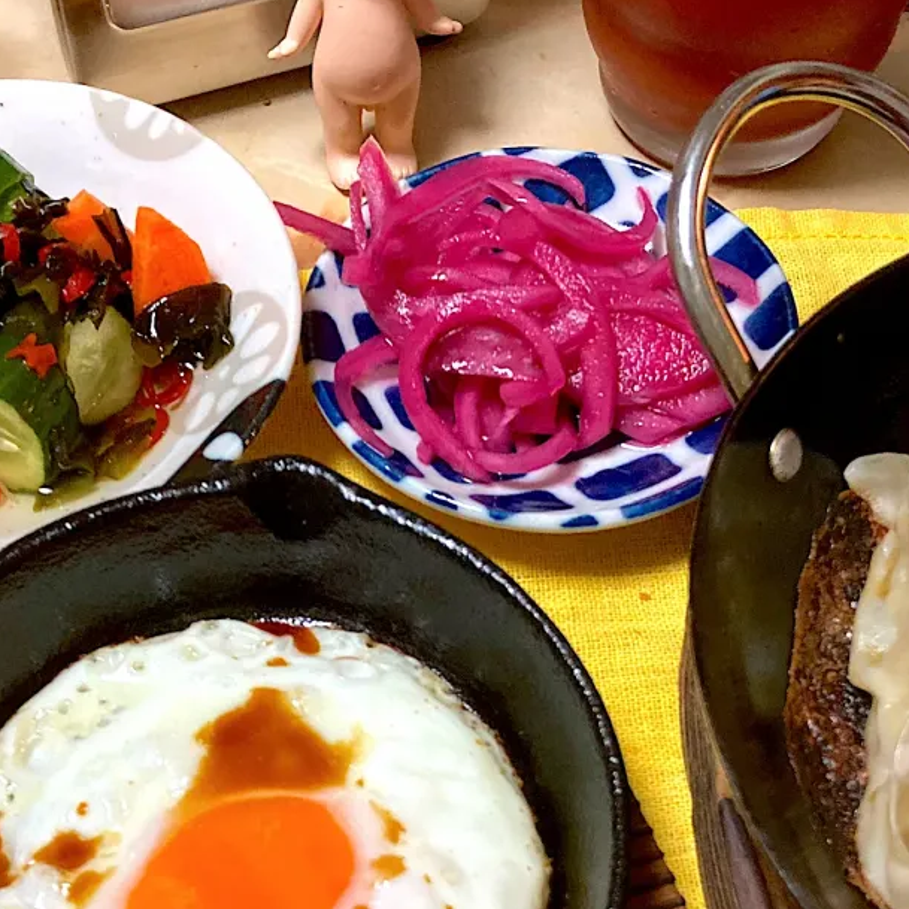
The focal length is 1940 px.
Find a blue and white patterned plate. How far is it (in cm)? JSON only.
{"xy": [596, 469], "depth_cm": 46.3}
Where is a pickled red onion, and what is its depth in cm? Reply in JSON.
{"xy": [517, 318], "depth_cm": 46.7}
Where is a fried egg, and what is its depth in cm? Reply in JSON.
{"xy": [239, 906], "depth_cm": 37.8}
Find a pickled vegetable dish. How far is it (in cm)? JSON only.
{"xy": [6, 347], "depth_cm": 45.2}
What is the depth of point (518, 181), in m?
0.501
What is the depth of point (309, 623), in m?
0.423
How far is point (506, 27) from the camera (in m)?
0.597
